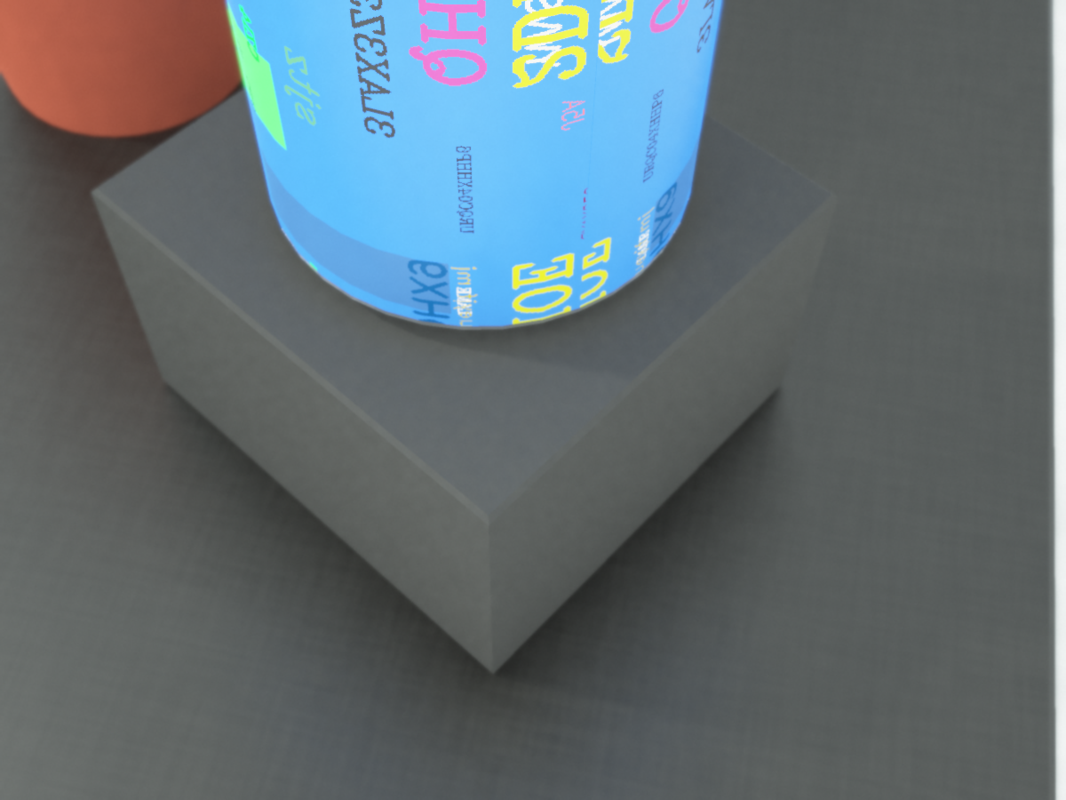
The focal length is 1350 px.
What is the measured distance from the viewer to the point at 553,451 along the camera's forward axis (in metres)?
0.187

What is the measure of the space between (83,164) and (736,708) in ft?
0.580

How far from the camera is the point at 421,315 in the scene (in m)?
0.191

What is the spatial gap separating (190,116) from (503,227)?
0.145 m

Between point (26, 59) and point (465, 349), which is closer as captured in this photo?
point (465, 349)

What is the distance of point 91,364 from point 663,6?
0.491ft

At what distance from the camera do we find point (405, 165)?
0.544ft

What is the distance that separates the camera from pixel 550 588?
0.726 feet

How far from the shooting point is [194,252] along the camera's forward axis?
205mm

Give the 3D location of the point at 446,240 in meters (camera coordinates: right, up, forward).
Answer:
(-0.011, 0.021, 0.176)

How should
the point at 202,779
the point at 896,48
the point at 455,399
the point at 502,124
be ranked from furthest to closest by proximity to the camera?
the point at 896,48 → the point at 202,779 → the point at 455,399 → the point at 502,124

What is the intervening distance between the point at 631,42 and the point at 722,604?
0.111m

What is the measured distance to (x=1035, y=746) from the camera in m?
0.220

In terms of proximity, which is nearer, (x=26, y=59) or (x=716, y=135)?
(x=716, y=135)

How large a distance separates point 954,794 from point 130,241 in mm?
159

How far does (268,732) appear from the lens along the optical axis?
22.0cm

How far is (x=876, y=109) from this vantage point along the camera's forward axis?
30.0 cm

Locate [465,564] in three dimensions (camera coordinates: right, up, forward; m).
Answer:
(-0.010, -0.024, 0.198)

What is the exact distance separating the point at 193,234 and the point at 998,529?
149 millimetres

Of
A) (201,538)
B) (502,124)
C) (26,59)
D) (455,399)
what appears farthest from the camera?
(26,59)

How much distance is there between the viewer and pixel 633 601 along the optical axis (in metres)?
0.234

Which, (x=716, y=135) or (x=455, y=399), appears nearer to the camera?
(x=455, y=399)

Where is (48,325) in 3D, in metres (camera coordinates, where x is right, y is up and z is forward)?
(-0.095, 0.015, 0.264)
